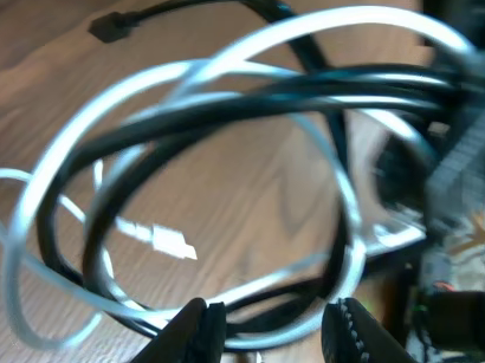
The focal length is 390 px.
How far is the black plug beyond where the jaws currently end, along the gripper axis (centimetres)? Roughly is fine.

22

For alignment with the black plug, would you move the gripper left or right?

left

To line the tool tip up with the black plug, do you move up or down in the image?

up

